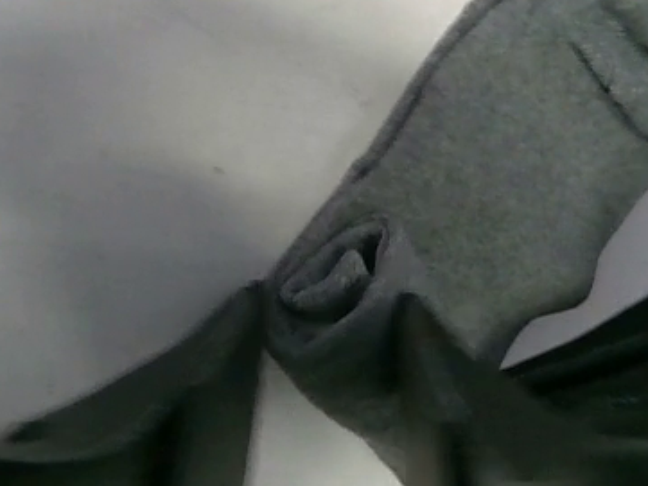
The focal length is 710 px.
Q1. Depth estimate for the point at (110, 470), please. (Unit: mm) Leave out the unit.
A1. 62

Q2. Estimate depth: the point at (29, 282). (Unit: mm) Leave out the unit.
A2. 127

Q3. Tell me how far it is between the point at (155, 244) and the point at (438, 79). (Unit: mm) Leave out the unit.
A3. 72

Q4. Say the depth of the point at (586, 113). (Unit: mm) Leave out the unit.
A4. 180

